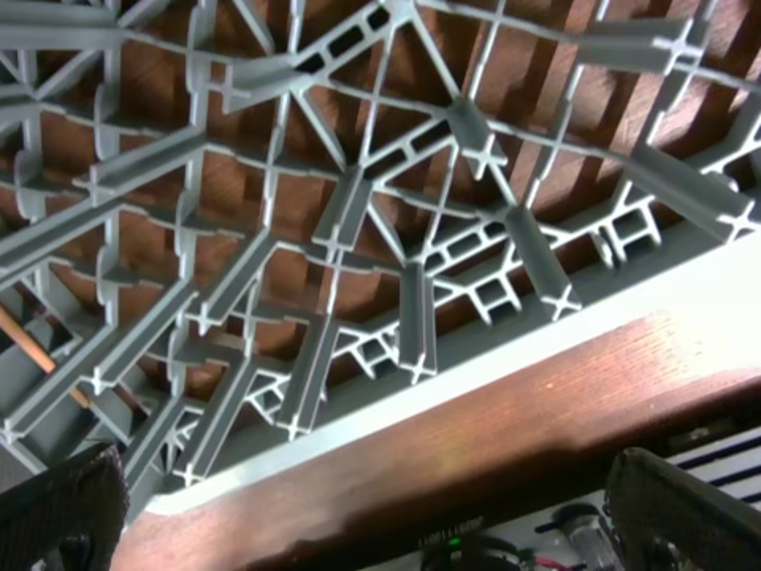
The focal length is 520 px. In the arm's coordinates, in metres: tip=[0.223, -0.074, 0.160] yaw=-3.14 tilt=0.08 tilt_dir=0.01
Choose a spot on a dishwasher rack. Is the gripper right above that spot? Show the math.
Dishwasher rack: at (405, 318)
Going straight down, the gripper lands at: (397, 216)
Gap right in the image: about 0.006 m
Gap up in the image: about -0.026 m
Image right, in the arm's axes = (cos(yaw), sin(yaw)) = (cos(-3.14), sin(-3.14)) = (-1.000, -0.002)
Image up, in the arm's axes = (-sin(yaw), cos(yaw)) = (0.002, -1.000)
Move = gap right * image right + gap up * image up = 0.006 * (-1.000, -0.002) + (-0.026) * (0.002, -1.000) = (-0.006, 0.026) m
Target = tip + move = (0.223, -0.074) + (-0.006, 0.026) = (0.217, -0.048) m
Distance to move = sqrt((-0.006)^2 + 0.026^2) = 0.027 m
Lined up (within 0.02 m)? 0.027 >= 0.02, so no
